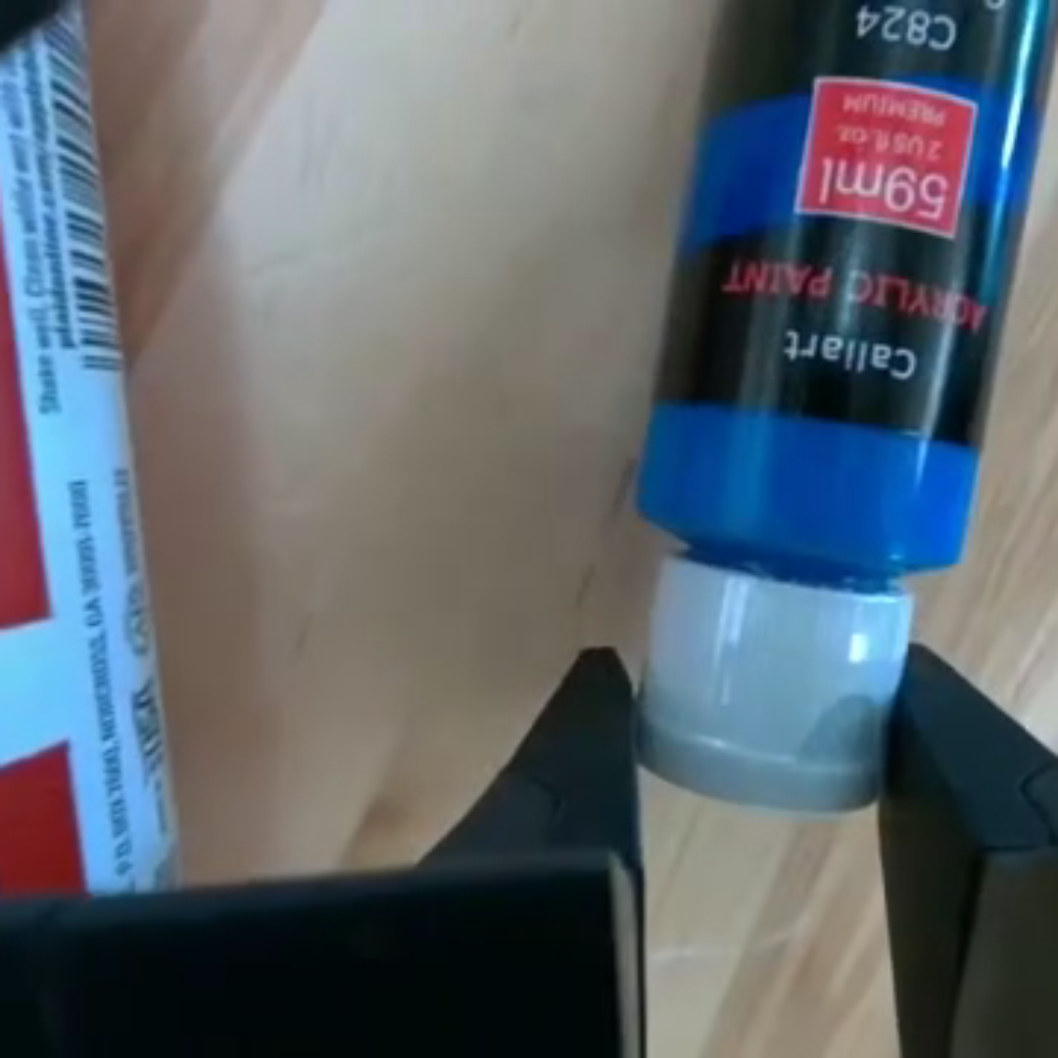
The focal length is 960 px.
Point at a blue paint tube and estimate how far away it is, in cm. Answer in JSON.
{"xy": [853, 280], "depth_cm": 8.5}
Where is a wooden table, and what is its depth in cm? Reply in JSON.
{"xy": [415, 383], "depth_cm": 10.7}
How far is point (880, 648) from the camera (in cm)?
9.1
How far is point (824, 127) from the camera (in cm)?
8.4
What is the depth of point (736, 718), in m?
0.091
